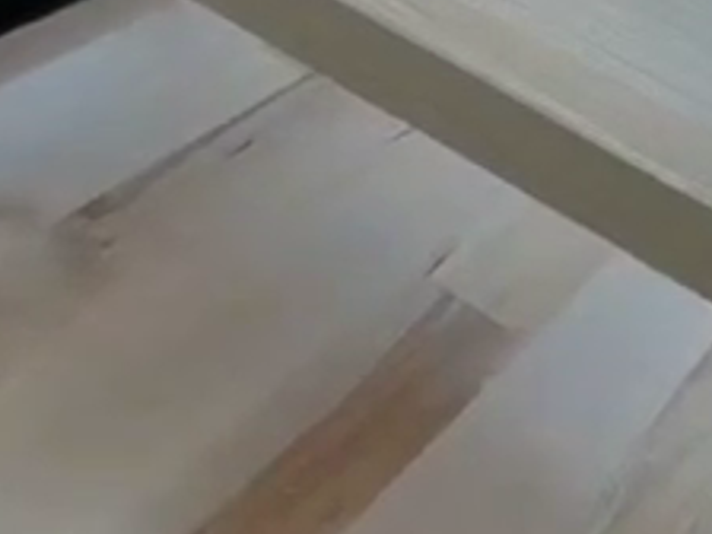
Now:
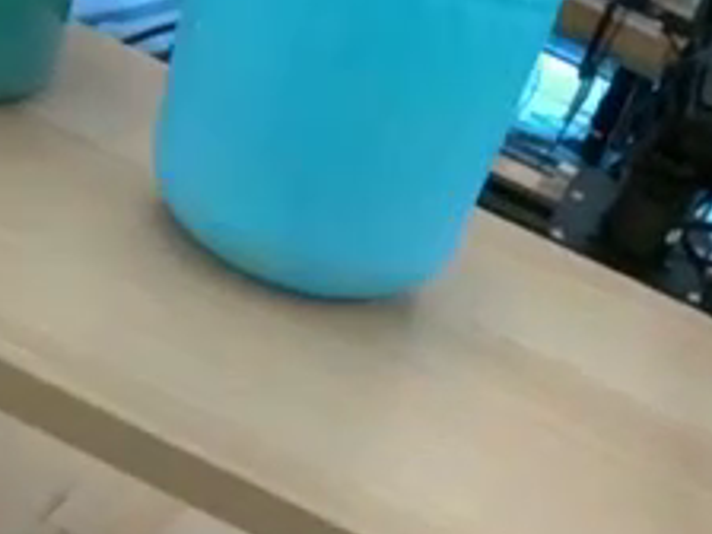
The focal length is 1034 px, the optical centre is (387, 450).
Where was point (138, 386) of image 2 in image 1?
[590, 76]
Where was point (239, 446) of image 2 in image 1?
out of view
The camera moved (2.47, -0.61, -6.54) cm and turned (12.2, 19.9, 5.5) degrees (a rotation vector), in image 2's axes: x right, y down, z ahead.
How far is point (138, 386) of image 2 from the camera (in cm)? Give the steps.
Match in image 1: (590, 76)
Lens distortion: small
Without the rotation = (590, 76) rotated by (-12.2, -19.9, -5.5) degrees = (201, 313)
Shift in y = 313 − 386 = -73 px
Pixels from centre = 313 − 450 = -137 px
Depth = (focal length × move down − pixels from centre × move ahead) / shift = (1034 × (-0.61) − (-137) × (-6.54)) / (-73) = (-630.74 − 895.98) / (-73) = -1526.72 / (-73) = 20.9 cm
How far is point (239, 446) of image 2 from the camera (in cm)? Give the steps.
Match in image 1: out of view, so can't triangulate
Estimated depth ≈ 20.4 cm
